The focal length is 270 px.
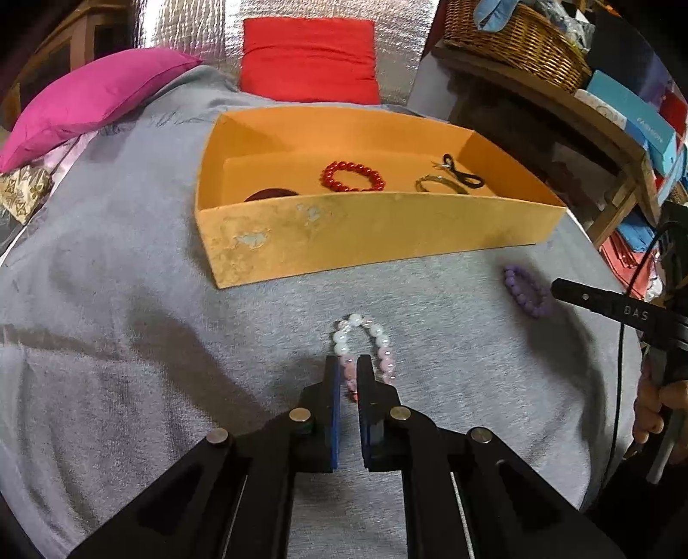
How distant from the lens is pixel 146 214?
0.626ft

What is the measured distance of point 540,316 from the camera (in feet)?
0.62

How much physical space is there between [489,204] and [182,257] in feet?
0.77

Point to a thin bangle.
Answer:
[439,184]

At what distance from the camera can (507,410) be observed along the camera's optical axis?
0.14 m

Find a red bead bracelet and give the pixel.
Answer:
(354, 175)

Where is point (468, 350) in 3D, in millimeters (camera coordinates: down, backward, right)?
(36, -158, 82)

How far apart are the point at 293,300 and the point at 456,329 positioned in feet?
0.36

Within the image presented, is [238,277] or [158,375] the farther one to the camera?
[238,277]

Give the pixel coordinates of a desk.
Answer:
[108, 267]

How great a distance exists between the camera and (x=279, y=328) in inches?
5.95

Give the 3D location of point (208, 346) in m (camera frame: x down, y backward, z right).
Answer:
(0.030, -0.137, -0.079)

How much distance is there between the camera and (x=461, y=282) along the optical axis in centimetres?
19.4

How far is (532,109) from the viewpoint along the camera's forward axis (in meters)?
0.58

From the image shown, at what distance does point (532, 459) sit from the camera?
114 millimetres

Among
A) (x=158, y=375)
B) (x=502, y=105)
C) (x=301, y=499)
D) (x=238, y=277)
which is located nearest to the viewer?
(x=301, y=499)

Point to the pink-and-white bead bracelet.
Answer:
(366, 340)

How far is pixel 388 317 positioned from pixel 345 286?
0.04 meters

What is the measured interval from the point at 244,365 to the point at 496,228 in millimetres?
222

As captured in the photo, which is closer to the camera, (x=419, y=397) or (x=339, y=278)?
(x=419, y=397)

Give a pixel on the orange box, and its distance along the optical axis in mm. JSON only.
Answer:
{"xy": [366, 241], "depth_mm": 166}

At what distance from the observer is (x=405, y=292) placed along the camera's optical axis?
0.18 metres
